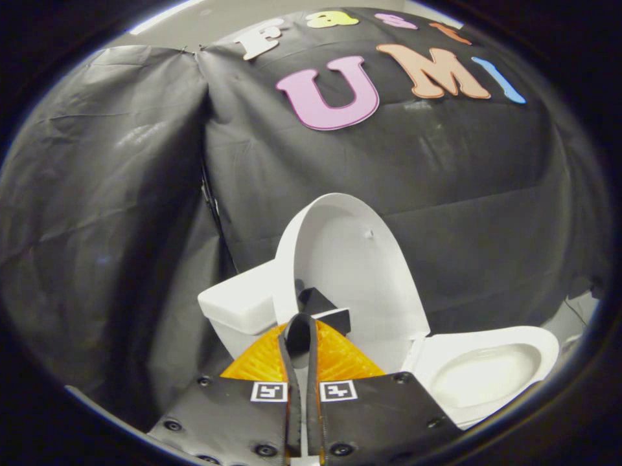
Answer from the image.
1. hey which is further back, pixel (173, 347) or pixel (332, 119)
pixel (332, 119)
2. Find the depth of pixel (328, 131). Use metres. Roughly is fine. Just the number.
0.55
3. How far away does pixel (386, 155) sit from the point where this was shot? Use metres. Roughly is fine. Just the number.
0.52
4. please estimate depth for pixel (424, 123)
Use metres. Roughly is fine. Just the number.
0.45
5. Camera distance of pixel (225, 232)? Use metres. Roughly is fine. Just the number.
0.68
